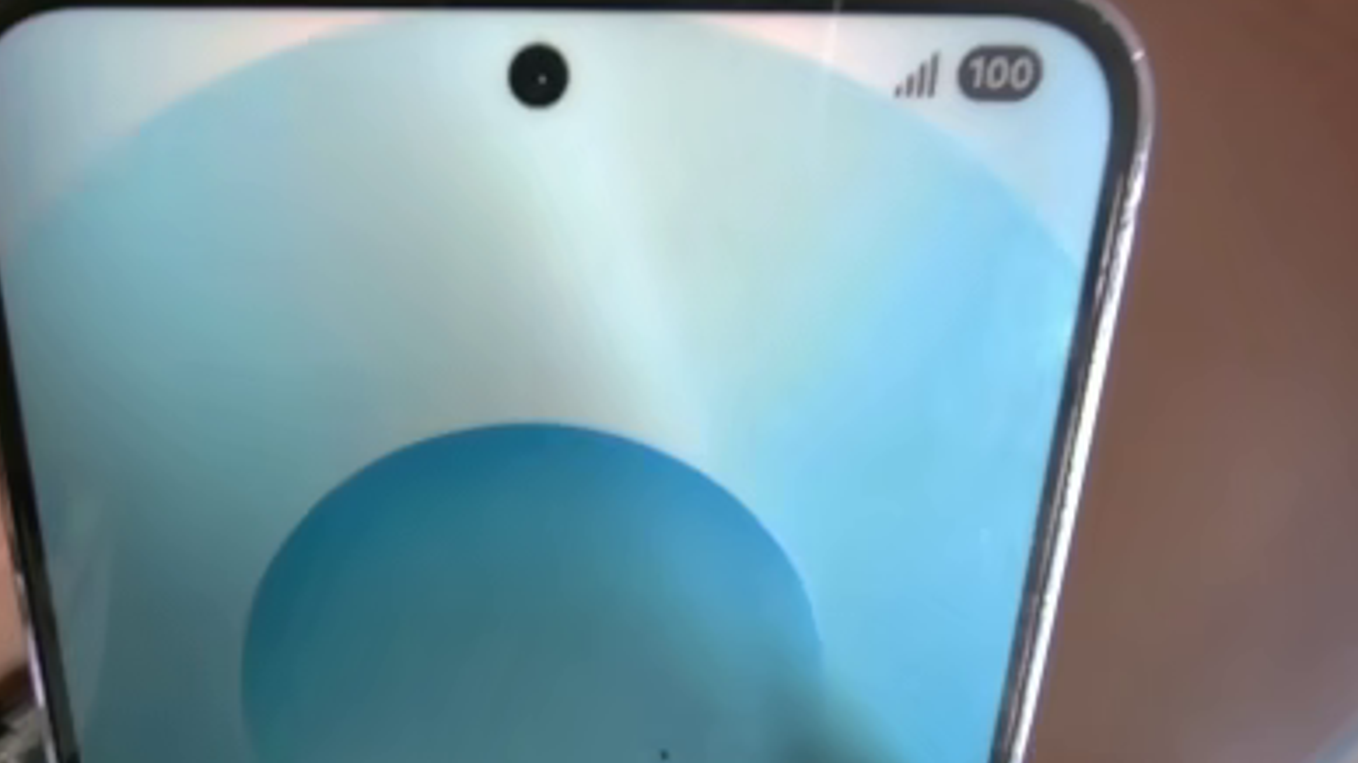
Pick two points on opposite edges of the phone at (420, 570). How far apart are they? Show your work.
Actual size ≈ 6.9 cm
Edges: (19, 570), (1055, 570)
Size in pixels = 1055 − 19 = 1036 px
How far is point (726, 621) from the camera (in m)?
0.076
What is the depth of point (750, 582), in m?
0.075
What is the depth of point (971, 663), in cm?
7.7
